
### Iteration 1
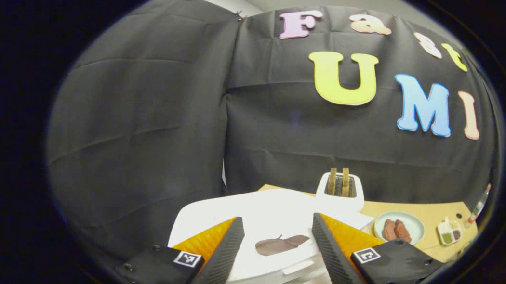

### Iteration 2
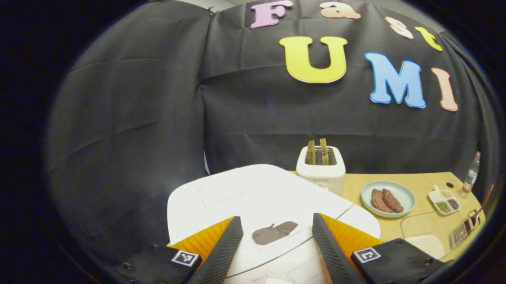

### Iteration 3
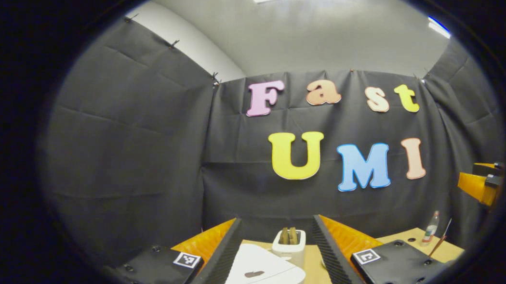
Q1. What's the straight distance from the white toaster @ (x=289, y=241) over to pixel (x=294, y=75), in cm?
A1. 126.8

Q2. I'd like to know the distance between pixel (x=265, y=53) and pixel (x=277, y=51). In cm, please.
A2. 23.6

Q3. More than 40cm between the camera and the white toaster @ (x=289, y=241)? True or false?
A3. true

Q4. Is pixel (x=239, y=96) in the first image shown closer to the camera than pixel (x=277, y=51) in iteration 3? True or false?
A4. true

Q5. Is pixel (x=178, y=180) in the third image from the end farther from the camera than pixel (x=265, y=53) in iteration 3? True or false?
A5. false

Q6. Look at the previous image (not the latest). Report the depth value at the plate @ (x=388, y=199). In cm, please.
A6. 32.2

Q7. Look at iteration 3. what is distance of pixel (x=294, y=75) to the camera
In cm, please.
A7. 111.4

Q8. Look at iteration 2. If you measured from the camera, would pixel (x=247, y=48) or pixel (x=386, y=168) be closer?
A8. pixel (x=386, y=168)

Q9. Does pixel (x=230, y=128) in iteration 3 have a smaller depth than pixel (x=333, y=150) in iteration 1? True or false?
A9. false

